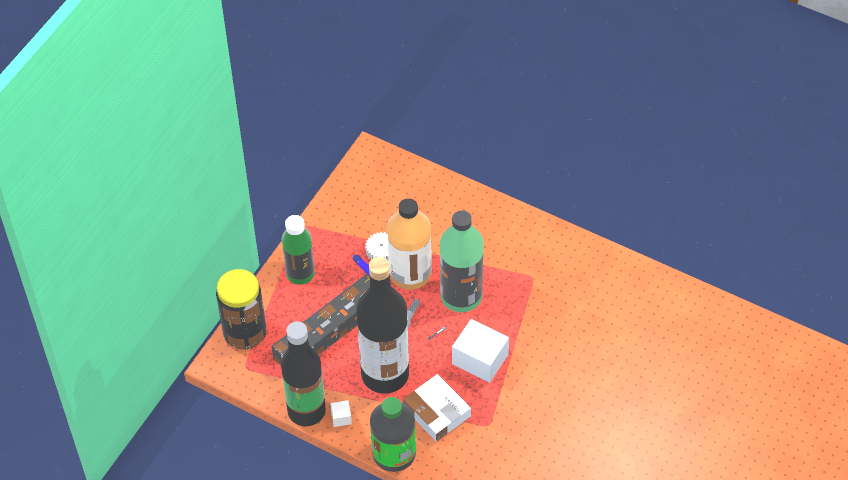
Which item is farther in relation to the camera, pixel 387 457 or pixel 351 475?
pixel 351 475

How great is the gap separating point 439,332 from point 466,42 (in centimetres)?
131.4

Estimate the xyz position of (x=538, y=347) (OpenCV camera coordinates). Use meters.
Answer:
(0.182, 0.171, 3.086)

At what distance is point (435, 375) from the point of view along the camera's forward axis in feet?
9.930

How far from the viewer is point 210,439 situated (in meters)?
3.708

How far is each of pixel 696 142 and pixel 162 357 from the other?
1.231 metres

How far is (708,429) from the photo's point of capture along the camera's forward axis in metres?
2.997

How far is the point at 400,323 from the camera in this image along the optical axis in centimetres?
289.7

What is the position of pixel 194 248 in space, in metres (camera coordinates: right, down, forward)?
(-0.427, 0.016, 3.610)

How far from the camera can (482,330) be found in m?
3.042

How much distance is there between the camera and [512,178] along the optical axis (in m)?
4.057

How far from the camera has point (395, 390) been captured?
9.972 feet

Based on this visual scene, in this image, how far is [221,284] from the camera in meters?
2.997

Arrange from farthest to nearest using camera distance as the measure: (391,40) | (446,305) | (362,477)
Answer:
1. (391,40)
2. (362,477)
3. (446,305)

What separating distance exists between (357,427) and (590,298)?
17.37 inches

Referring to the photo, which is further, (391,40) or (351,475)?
(391,40)

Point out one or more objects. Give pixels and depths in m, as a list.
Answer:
- box [437, 407]: 2.993 m

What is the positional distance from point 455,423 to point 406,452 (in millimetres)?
107
